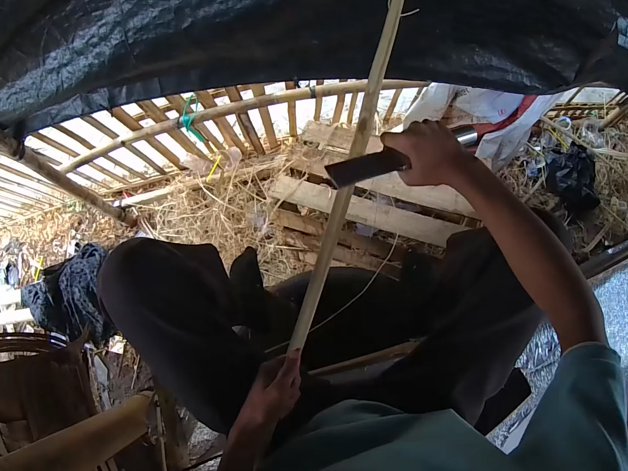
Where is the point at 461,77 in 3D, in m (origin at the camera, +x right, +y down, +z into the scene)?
(0.396, -0.413, 0.751)

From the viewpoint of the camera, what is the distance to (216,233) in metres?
1.234

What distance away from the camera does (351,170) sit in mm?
403

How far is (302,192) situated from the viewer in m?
0.963

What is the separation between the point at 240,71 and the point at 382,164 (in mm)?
498

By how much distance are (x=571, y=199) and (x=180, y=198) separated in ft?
5.733

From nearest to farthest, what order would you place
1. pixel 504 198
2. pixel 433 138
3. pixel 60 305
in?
pixel 504 198 → pixel 433 138 → pixel 60 305

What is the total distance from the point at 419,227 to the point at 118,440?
2.859 feet

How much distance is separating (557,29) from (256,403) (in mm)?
945

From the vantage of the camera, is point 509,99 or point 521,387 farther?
point 509,99

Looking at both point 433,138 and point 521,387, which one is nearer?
point 433,138

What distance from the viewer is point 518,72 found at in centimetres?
70.1

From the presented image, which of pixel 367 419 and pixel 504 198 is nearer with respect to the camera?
pixel 504 198

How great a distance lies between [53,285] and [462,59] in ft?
5.248

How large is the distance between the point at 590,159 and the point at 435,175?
1.461 meters

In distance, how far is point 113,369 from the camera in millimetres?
1153

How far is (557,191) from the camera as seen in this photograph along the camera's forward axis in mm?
1261

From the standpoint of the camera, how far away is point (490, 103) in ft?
2.979

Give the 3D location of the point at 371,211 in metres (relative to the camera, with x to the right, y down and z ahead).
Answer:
(0.157, -0.066, 0.913)

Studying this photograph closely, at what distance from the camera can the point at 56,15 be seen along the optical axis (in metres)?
0.388

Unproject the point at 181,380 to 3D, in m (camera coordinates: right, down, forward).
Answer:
(-0.161, 0.180, 0.363)

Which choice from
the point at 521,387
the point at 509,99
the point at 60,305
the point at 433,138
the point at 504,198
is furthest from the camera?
the point at 60,305

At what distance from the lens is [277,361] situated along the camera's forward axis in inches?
15.77
